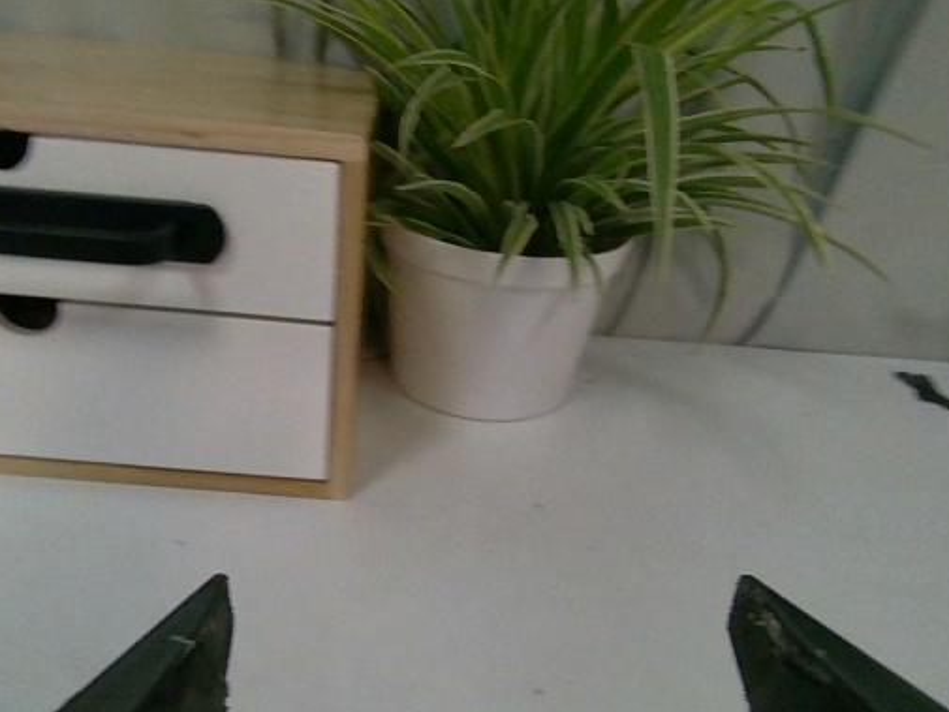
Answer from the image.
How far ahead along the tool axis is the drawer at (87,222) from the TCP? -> about 0.269 m
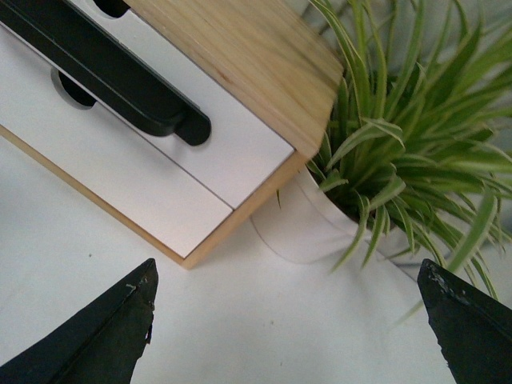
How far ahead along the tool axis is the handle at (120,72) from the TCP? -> about 0.148 m
